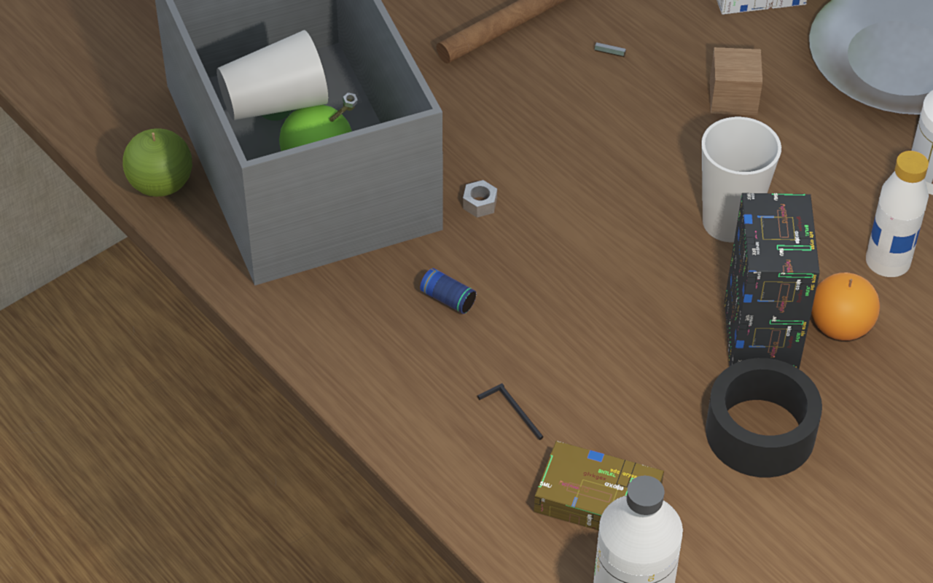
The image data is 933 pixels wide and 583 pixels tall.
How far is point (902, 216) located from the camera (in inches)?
79.29

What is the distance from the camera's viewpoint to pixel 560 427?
1962mm

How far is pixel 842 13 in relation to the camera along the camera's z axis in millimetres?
2307

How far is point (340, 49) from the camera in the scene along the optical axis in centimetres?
228.1

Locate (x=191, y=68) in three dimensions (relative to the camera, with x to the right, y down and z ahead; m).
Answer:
(-0.271, -0.219, 2.054)

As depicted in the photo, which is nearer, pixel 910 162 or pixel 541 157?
pixel 910 162

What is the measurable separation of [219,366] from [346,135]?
102.7 centimetres

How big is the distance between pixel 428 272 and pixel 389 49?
0.749ft

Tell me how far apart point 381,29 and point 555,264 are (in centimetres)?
29.2

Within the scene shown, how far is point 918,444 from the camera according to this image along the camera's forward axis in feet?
6.405

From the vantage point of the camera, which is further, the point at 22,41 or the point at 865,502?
the point at 22,41

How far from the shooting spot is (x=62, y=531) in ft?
9.048

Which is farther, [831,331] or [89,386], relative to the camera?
[89,386]

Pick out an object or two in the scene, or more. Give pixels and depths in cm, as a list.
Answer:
- cube [735,81]: 218.8 cm
- cup [735,170]: 211.0 cm

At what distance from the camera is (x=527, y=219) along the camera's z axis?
2128mm

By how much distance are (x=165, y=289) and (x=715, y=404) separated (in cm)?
129.2

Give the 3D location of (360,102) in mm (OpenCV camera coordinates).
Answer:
(-113, -202, 2229)

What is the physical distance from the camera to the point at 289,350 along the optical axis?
2018 millimetres
